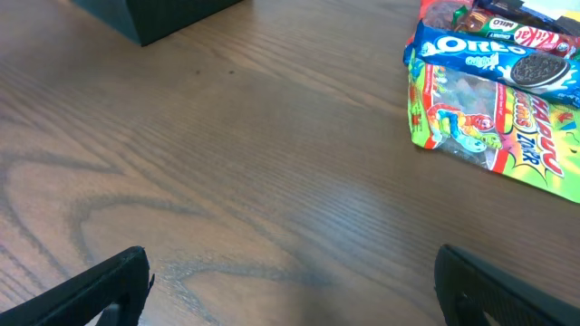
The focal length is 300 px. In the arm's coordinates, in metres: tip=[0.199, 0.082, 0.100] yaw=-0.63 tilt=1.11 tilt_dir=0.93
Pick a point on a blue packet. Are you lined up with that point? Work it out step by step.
Blue packet: pixel (530, 71)
Going straight down, the gripper lands: below the image
Gap right in the image ≈ 0.250 m
Gap up in the image ≈ 0.231 m
Image right, in the arm's axes = (cos(yaw), sin(yaw)) = (cos(-0.63), sin(-0.63)) = (0.808, -0.589)
Image up, in the arm's axes = (-sin(yaw), cos(yaw)) = (0.589, 0.808)
Move = gap right · image right + gap up · image up = 0.250 · (0.808, -0.589) + 0.231 · (0.589, 0.808) = (0.338, 0.039) m
Goal = tip + move = (0.199, 0.082) + (0.338, 0.039) = (0.537, 0.121) m
Length of the move = √(0.338² + 0.039²) = 0.340 m
Lined up (within 0.02 m)? 0.340 ≥ 0.02, so no
